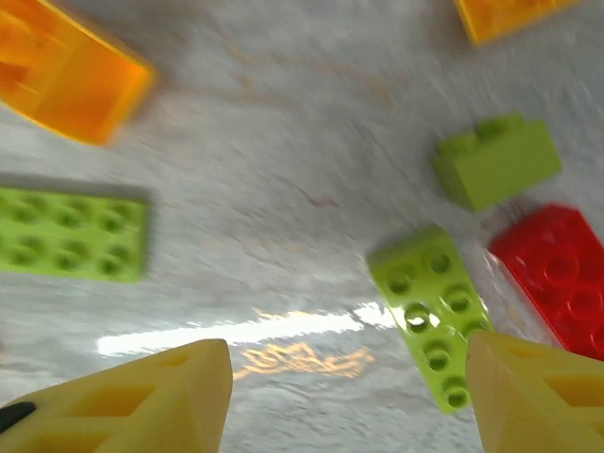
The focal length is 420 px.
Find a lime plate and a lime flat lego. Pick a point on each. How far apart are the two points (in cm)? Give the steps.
Lime plate: pixel (70, 234), depth ~ 15.3 cm
Lime flat lego: pixel (433, 314), depth ~ 15.0 cm
Offset across the image ~ 13.7 cm
Depth offset = 15.3 - 15.0 = 0.3 cm
Straight-line distance = sqrt(offset across the image**2 + depth offset**2) = sqrt(13.7**2 + 0.3**2) = 13.7 cm
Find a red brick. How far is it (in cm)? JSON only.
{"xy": [577, 286], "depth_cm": 14.6}
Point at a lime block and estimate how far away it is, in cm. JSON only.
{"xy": [497, 159], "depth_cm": 13.2}
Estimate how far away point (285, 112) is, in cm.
16.0
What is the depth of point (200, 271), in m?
0.166
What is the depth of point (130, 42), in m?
0.156
